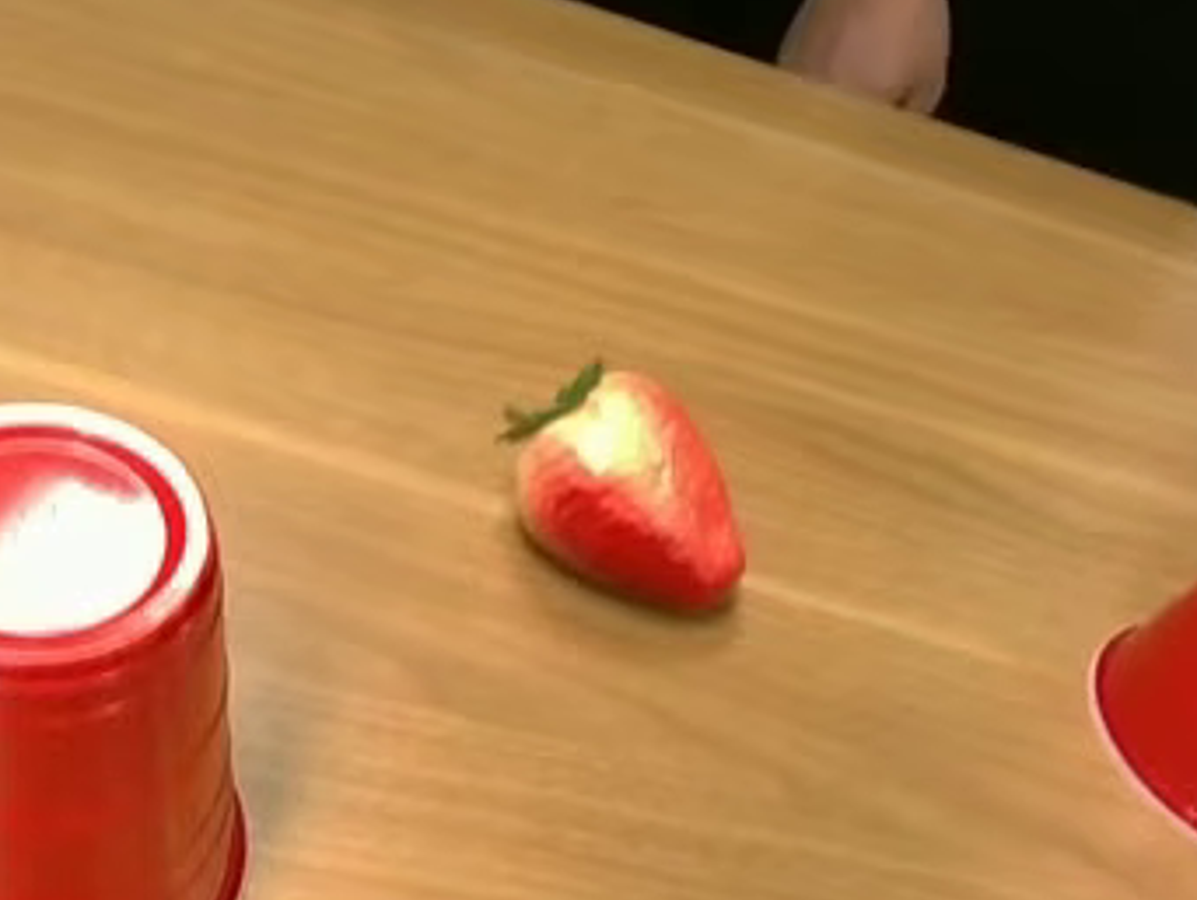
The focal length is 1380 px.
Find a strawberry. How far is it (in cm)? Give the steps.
Pixel: (631, 492)
Edge pixels: (559, 397), (693, 619)
Span in pixels = √((693 - 559)² + (619 - 397)²) = 259 px
Real span ≈ 7.8 cm
Depth = focal length × real span / span in pixels = 1380 × 7.8 / 259 = 41.6 cm
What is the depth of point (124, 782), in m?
0.25
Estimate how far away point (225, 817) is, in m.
0.30
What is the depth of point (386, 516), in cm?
41.4
